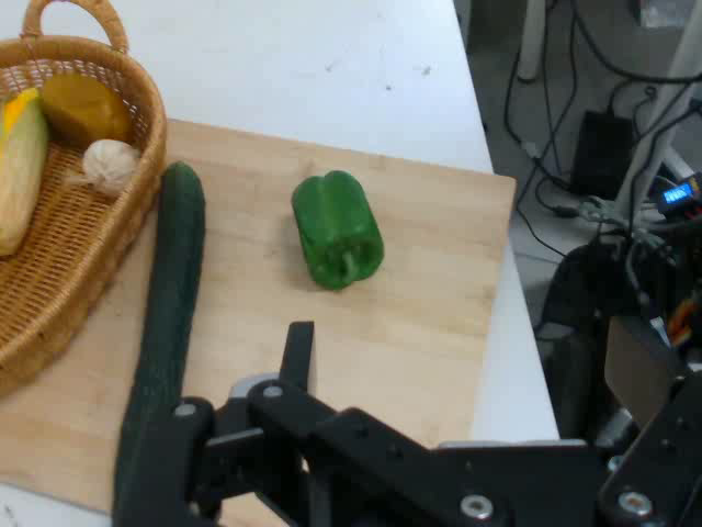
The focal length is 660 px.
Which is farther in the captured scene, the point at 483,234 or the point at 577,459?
the point at 483,234

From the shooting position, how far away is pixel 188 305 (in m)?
0.519

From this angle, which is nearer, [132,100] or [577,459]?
[577,459]

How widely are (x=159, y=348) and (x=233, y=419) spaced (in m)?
0.369

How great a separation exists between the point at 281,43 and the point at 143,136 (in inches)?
8.54

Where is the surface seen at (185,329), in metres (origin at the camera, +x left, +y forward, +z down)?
(0.127, 0.510, 0.052)

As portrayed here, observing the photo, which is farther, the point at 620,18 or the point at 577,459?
the point at 620,18

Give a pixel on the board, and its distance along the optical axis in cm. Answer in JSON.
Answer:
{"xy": [439, 320], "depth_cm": 53.0}

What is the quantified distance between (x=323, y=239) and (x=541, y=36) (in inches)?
43.17

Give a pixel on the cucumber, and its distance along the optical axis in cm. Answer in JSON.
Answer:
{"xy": [166, 328], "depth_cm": 49.6}

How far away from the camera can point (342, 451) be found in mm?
110

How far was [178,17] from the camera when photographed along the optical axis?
0.772 meters

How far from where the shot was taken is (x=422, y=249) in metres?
0.567

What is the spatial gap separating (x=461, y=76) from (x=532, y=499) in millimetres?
645

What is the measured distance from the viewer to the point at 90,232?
1.913ft

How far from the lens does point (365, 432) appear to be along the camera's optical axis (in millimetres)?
115

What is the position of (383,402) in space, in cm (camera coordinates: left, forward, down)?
(-2.4, 49.3, 10.4)

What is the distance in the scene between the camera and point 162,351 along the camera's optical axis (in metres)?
0.487

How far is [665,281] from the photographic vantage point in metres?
1.000
